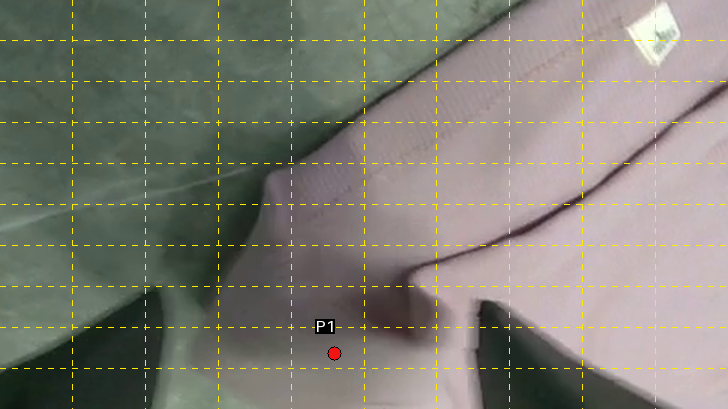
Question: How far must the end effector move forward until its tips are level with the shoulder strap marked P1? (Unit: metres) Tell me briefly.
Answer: Something like 0.041 metres.

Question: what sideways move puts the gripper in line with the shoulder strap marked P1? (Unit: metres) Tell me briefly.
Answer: Estimate: 0.001 metres to the right.

